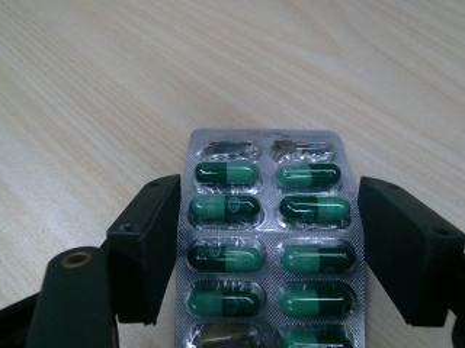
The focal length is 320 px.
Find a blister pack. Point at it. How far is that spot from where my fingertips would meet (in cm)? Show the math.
Where the fingertips would meet: pixel (262, 192), depth ≈ 11.2 cm
Blister pack: pixel (271, 264), depth ≈ 7.8 cm
Forward = object depth − fingertip depth = 7.8 − 11.2 = -3.4 cm
Right of the fingertips ≈ -0.1 cm
Down from the fingertips ≈ 1.6 cm
Straight-line distance = √(forward² + right² + down²) = √((-3.4)² + (-0.1)² + 1.6²) = 3.8 cm
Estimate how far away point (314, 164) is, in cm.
8.6
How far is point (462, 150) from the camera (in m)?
0.117
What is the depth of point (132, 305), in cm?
6.6
